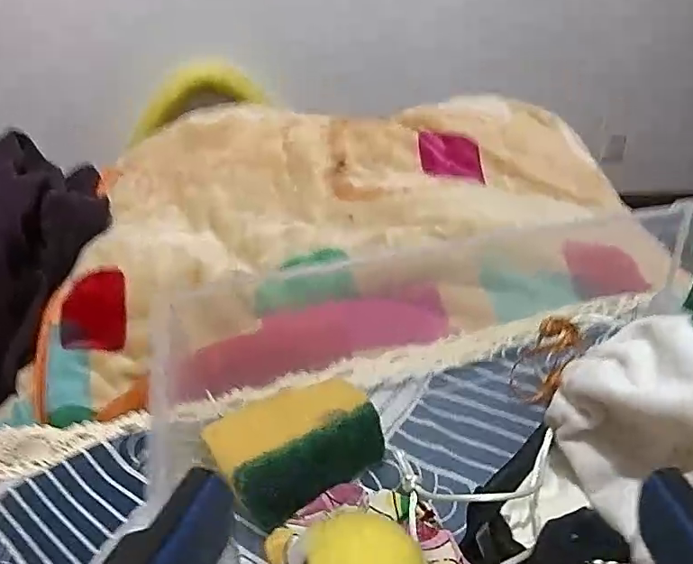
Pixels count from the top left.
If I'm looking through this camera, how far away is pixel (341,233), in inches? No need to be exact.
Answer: 23 in
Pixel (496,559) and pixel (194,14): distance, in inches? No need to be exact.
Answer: 55 in
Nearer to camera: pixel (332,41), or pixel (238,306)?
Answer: pixel (238,306)
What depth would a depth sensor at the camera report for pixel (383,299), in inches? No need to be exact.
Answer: 9 in
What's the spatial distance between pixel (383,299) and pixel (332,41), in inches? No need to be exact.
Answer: 51 in
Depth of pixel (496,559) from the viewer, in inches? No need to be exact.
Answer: 6 in
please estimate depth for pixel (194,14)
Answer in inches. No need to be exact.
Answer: 49 in
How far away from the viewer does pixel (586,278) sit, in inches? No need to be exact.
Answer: 10 in
